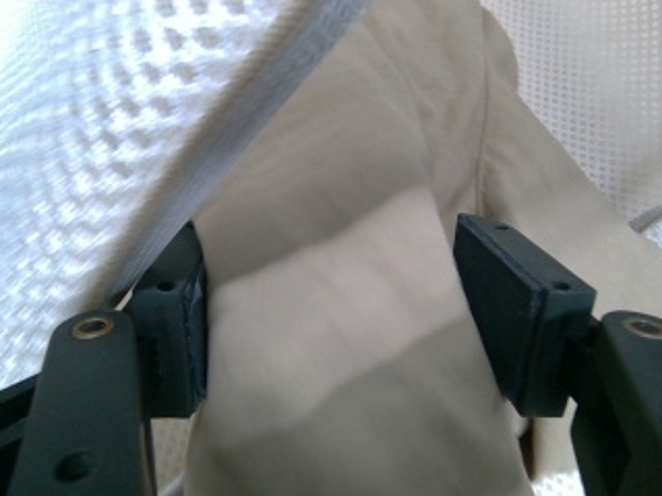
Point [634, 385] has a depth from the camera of 55 mm.
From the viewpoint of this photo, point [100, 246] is 72 mm away.
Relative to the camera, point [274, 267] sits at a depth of 90 mm.
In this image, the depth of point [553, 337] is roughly 71 mm.
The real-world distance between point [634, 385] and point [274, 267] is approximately 60 mm.
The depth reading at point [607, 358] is 62 mm.
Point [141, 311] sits 68 mm from the camera.
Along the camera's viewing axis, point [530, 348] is 73 mm out.
